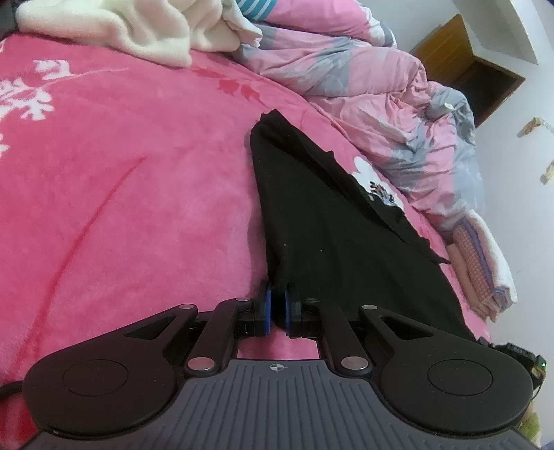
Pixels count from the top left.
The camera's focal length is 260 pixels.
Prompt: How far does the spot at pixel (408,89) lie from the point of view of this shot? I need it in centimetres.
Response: 66.1cm

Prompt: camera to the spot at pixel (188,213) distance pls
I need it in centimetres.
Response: 14.9cm

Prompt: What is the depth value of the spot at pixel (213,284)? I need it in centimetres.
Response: 13.3cm

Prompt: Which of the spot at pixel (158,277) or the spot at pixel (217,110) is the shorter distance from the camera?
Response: the spot at pixel (158,277)

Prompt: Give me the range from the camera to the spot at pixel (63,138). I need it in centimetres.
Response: 11.1cm

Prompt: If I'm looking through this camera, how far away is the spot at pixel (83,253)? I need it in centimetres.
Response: 9.1cm

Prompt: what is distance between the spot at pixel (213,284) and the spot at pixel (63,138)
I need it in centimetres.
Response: 13.0cm

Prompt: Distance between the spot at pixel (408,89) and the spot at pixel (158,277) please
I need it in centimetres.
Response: 85.8cm

